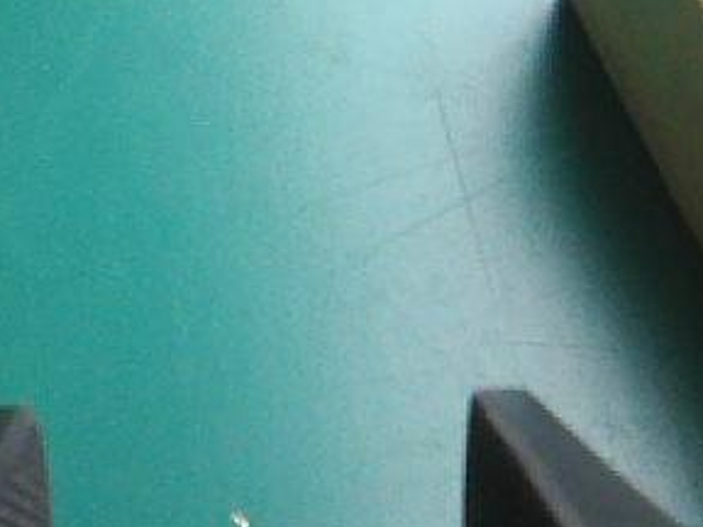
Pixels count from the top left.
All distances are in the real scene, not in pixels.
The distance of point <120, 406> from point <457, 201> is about 11.2 centimetres.
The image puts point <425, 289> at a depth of 34.3 centimetres.
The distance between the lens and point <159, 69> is 37.2 centimetres.
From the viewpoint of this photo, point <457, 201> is 35.1 centimetres away.
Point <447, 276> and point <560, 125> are 5.7 centimetres apart.
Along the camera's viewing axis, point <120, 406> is 33.5 centimetres out.
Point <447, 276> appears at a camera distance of 34.4 centimetres.
